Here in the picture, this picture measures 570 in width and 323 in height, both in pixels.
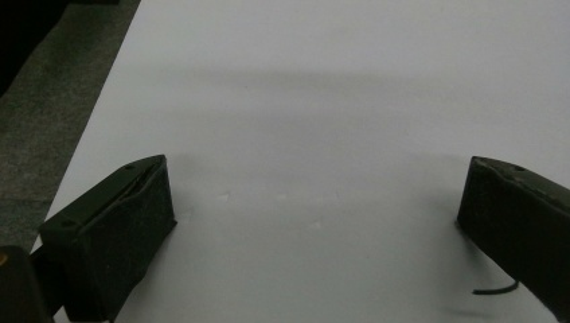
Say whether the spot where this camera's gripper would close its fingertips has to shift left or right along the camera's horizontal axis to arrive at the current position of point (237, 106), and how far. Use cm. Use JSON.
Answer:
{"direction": "left", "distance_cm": 3.1}

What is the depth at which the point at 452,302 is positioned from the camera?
0.09 metres

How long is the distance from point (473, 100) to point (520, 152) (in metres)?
0.03

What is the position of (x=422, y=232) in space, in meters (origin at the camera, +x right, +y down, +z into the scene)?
(0.048, 0.025, 0.101)

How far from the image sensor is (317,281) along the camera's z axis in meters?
0.10

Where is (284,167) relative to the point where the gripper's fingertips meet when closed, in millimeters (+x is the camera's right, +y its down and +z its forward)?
(-10, 0, 2)

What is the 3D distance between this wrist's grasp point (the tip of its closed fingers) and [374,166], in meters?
0.03

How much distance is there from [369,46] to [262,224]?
0.10 metres

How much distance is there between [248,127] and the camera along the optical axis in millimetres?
122

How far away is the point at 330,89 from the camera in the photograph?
0.423ft

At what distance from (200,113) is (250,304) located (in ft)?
0.26

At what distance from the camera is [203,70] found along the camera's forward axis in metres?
0.14

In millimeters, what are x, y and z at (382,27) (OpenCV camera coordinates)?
(48, -67, 144)

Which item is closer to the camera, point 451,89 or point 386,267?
point 386,267

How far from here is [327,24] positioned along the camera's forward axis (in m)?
0.15

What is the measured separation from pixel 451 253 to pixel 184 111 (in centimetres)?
11.7

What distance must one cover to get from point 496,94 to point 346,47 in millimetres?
68

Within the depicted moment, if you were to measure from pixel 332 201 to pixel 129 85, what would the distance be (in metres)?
0.11

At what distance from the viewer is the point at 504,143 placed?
11.4 cm

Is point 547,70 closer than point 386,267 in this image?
No

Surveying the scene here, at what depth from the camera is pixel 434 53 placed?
0.444 ft

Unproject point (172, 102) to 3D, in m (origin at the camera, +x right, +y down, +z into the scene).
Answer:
(-0.050, -0.026, 0.129)

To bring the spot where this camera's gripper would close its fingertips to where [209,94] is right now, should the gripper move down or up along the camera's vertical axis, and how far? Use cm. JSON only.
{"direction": "up", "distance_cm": 3.2}

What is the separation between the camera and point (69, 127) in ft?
2.50
